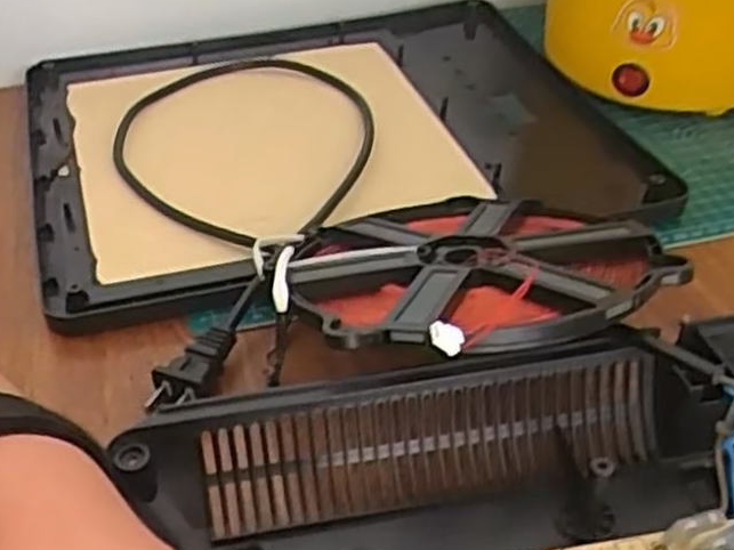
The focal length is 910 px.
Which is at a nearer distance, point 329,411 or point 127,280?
point 329,411

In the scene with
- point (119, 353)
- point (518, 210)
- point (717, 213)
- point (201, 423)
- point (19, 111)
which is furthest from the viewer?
point (19, 111)

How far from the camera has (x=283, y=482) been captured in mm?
339

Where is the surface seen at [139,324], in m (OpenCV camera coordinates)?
(-0.111, 0.024, 0.433)

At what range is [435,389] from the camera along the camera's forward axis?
0.34m

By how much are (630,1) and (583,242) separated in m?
0.20

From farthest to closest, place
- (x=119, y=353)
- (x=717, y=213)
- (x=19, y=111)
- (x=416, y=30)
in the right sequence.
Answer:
(x=416, y=30), (x=19, y=111), (x=717, y=213), (x=119, y=353)

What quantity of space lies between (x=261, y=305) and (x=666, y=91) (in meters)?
0.30

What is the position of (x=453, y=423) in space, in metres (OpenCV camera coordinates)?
(0.032, 0.057, 0.351)

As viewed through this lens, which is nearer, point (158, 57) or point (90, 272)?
point (90, 272)

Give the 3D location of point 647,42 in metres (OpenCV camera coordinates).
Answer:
(0.167, -0.139, 0.564)

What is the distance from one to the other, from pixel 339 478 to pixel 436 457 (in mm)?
38

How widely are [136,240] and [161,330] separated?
67 mm

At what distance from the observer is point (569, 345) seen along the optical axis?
352 mm

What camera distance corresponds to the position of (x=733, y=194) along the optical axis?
540 millimetres

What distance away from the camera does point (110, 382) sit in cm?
40.6

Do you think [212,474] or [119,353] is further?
[119,353]

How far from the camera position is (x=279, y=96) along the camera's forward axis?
0.62m

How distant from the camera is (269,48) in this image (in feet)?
2.10

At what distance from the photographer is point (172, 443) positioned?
326mm

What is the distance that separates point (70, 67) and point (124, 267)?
239 mm

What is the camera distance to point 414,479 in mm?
353

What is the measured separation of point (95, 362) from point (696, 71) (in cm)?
39.6
